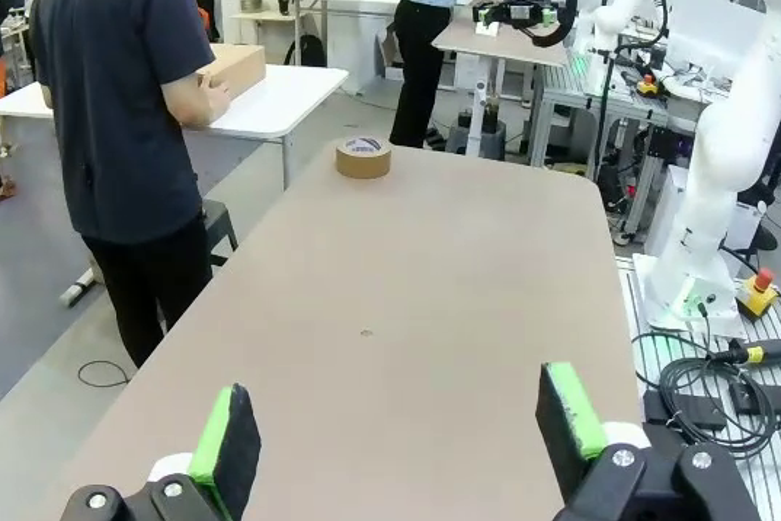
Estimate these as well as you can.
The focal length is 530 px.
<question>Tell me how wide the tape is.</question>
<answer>10.4 cm</answer>
